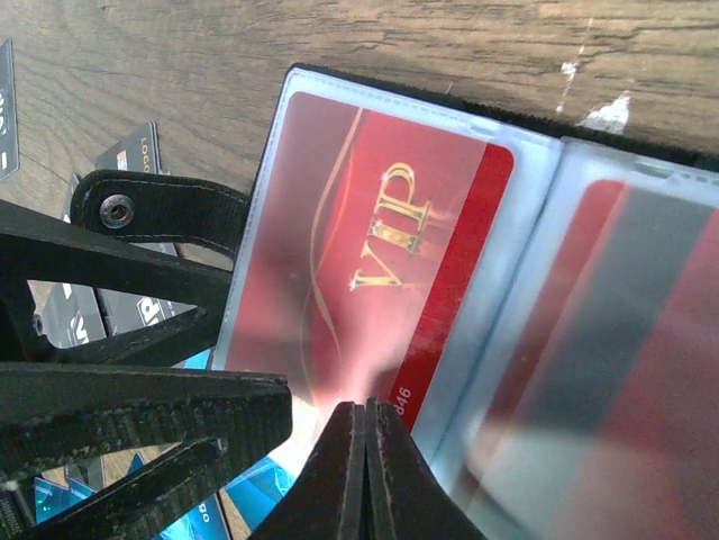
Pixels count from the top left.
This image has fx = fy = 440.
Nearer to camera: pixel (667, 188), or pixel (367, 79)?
pixel (667, 188)
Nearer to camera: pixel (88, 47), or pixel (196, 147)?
pixel (196, 147)
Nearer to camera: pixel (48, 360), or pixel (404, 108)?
pixel (404, 108)
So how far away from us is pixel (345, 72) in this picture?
115 mm
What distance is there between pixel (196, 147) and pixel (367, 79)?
78 mm
